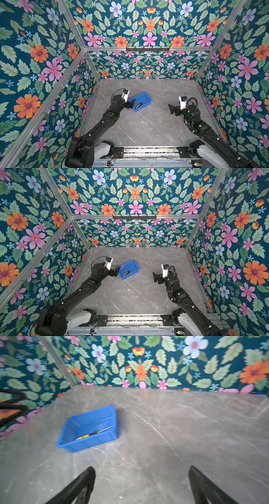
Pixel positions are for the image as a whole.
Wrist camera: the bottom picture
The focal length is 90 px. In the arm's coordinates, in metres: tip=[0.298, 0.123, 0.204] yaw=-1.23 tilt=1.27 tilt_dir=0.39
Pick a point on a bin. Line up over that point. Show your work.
Bin: pixel (87, 443)
Where the gripper would land: (152, 500)
Error right in the image ≈ -0.212 m
Error up in the image ≈ 0.146 m
Image right, in the arm's axes = (cos(yaw), sin(yaw)) = (cos(-1.23), sin(-1.23)) = (0.334, -0.942)
Image up, in the arm's axes = (-sin(yaw), cos(yaw)) = (0.942, 0.334)
Move = error right · image right + error up · image up = -0.212 · (0.334, -0.942) + 0.146 · (0.942, 0.334) = (0.067, 0.248) m
Goal = tip + move = (0.298, 0.123) + (0.067, 0.248) = (0.365, 0.371) m
Length of the move = √(0.067² + 0.248²) = 0.257 m
Lined up before the move (within 0.02 m)? 0.257 ≥ 0.02, so no
